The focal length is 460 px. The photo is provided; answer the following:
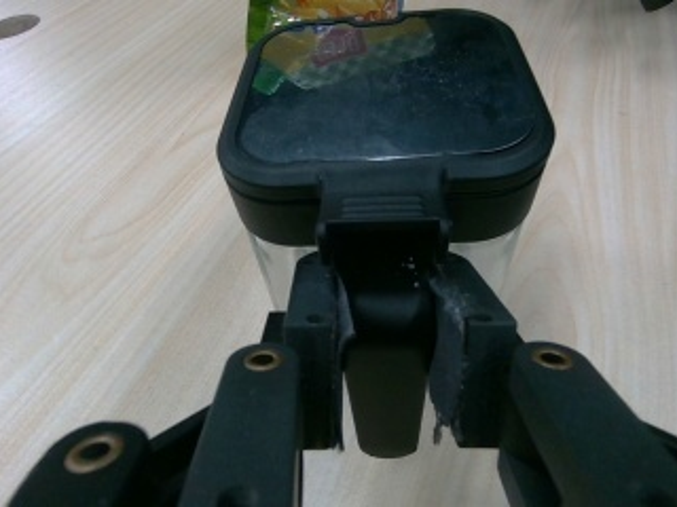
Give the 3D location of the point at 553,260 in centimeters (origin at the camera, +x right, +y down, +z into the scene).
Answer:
(8.5, 0.3, 18.1)

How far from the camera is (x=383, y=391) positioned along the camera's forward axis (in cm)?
8.6

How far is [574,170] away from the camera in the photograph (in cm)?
21.3

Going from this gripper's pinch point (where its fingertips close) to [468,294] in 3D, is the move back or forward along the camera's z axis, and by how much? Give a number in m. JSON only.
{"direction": "back", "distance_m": 0.035}

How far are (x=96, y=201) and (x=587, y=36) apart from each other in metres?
0.31

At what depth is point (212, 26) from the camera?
1.175ft

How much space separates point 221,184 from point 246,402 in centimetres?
18.4

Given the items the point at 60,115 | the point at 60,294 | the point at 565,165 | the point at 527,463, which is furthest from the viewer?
the point at 60,115

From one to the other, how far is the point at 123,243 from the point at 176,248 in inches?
1.04

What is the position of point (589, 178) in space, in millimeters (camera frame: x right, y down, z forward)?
(115, -35, 209)

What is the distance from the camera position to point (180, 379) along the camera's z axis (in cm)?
16.3

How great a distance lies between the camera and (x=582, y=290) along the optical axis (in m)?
0.17

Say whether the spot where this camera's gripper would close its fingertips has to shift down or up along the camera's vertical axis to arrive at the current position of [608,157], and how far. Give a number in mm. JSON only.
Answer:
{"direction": "up", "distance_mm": 54}

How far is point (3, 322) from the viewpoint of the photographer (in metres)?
0.19

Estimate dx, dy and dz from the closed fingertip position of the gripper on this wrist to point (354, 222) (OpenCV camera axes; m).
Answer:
(-0.008, -0.013, -0.035)

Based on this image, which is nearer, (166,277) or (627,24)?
(166,277)

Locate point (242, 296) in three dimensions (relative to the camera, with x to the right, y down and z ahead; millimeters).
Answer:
(-38, 17, 184)

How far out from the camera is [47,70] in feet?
1.10

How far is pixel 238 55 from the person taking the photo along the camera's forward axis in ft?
1.05

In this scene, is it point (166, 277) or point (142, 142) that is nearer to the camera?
point (166, 277)

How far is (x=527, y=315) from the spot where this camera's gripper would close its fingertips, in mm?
80

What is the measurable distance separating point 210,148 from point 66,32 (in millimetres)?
235

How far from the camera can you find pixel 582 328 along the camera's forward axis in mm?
161

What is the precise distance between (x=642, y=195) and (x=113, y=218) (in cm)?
24.3

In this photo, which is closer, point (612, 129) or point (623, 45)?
point (612, 129)

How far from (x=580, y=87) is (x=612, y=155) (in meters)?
0.06

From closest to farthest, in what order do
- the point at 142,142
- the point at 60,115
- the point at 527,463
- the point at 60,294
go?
1. the point at 527,463
2. the point at 60,294
3. the point at 142,142
4. the point at 60,115
